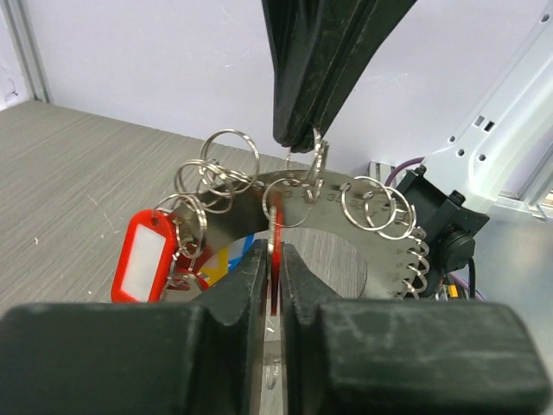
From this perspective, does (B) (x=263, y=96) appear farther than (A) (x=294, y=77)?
Yes

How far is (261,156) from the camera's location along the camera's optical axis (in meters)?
0.636

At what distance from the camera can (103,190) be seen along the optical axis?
49.3 cm

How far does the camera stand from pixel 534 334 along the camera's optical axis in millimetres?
386

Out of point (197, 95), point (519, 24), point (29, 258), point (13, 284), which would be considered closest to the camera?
point (13, 284)

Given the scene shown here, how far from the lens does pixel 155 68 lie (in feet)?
2.135

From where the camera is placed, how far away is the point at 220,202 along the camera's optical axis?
0.128 meters

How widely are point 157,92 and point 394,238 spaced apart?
651 millimetres

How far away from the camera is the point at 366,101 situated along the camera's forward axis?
23.87 inches

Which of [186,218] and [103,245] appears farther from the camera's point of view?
[103,245]

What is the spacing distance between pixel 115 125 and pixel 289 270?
0.658 metres

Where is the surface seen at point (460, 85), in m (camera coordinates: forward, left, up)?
(0.561, -0.309, 0.207)

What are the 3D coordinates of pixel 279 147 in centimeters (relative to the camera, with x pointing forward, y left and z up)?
(63.9, -0.6, 11.6)

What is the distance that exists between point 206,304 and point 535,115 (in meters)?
0.307

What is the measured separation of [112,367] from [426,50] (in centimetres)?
63.2

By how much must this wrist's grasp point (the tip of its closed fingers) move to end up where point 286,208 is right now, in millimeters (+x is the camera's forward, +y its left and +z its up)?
(-16, -6, 17)

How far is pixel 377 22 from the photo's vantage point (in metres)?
0.097

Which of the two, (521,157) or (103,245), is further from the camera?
(103,245)

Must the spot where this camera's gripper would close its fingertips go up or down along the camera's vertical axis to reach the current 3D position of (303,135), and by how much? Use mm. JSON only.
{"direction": "up", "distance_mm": 42}

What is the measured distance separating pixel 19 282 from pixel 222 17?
49.3 centimetres

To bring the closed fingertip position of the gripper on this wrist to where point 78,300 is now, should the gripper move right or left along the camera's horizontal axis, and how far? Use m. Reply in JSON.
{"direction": "left", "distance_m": 0.202}

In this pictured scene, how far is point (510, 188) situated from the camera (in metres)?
0.626

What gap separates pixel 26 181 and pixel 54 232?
13.3 centimetres

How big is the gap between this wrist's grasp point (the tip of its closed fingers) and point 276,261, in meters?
0.029

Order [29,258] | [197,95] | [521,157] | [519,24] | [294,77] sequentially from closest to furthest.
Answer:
[294,77], [521,157], [29,258], [519,24], [197,95]

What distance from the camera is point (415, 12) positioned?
0.514 metres

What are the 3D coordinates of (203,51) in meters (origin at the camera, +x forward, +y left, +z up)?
(0.612, 0.133, 0.286)
